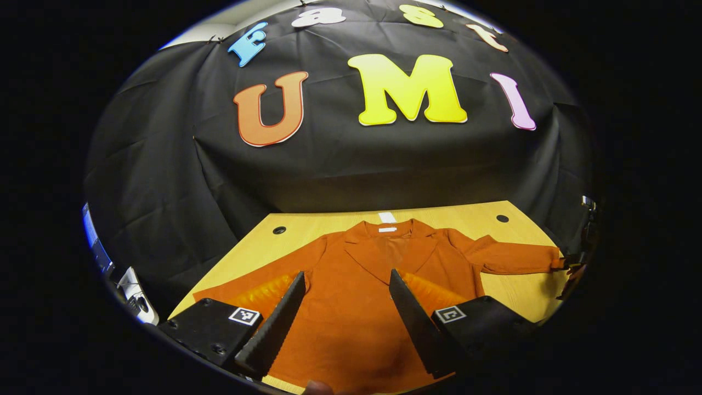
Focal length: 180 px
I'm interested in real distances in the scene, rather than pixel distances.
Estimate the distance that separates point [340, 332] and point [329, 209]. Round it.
0.50 m.
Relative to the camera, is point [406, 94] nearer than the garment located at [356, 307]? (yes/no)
No.
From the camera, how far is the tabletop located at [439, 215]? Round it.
0.55 m.
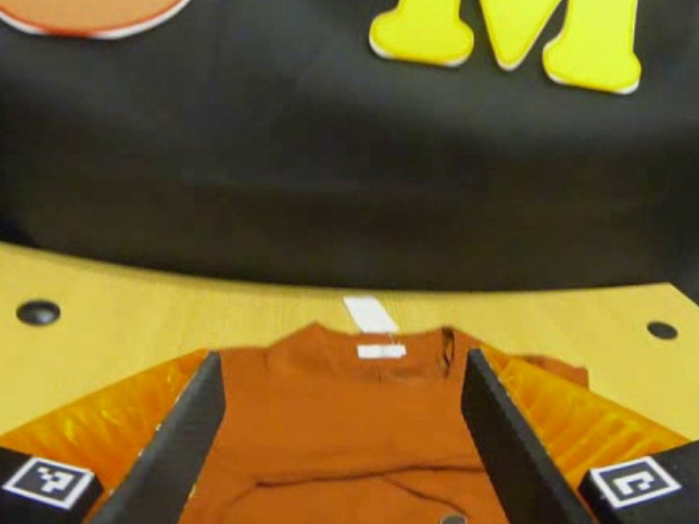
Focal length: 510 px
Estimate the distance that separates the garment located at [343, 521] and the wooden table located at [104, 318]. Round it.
0.37 m.
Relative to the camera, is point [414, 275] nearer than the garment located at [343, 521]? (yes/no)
No.
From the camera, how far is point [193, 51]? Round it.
0.46 m.
